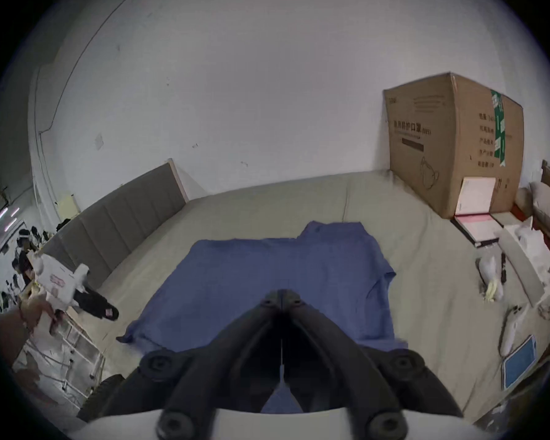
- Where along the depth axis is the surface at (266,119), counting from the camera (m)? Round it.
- The camera is separated from the surface at (266,119) by 0.93m.
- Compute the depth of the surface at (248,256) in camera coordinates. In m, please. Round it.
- The distance from the camera to the surface at (248,256) is 0.53m.
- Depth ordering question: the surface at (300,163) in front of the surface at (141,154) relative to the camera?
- Yes
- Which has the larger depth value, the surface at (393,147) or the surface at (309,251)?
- In terms of distance to the camera, between the surface at (393,147) and the surface at (309,251) the larger belongs to the surface at (393,147).
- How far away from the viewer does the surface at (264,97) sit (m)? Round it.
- In this image, the depth of the surface at (264,97) is roughly 0.86m.
